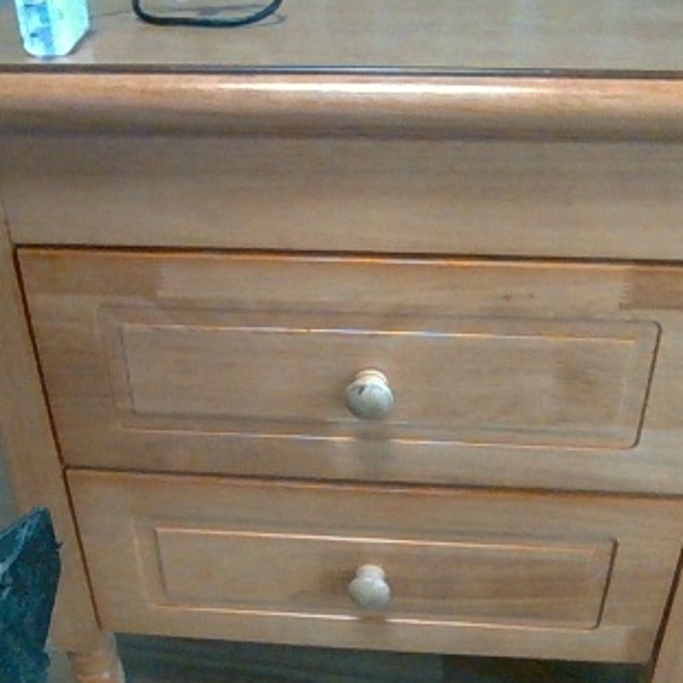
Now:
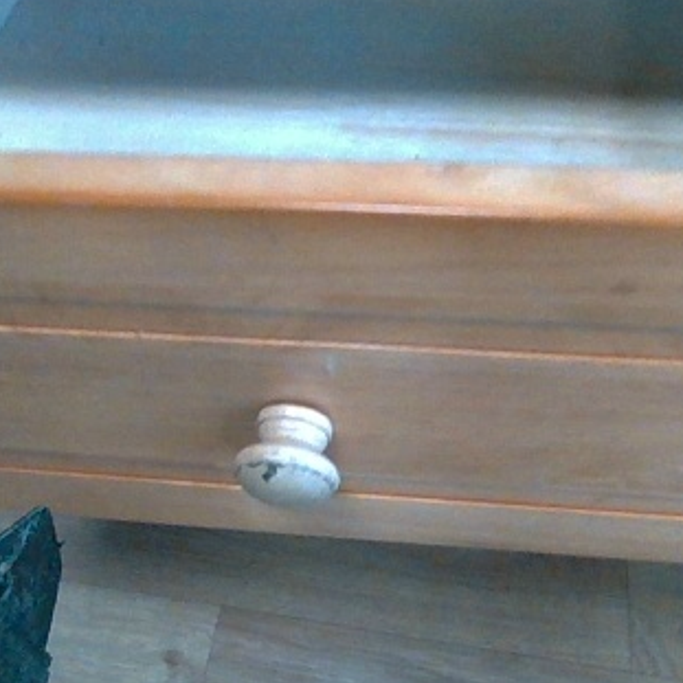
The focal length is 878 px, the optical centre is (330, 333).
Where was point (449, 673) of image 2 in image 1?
out of view
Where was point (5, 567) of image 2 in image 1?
on the gripper
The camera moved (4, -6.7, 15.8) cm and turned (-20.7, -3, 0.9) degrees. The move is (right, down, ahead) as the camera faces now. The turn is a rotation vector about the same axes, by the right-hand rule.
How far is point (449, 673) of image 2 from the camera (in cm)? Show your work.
Match in image 1: out of view, so can't triangulate
Estimated depth: about 50.1 cm
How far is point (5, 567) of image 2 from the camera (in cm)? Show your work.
Match in image 1: it moves with the camera, so can't triangulate
Estimated depth: about 8.7 cm
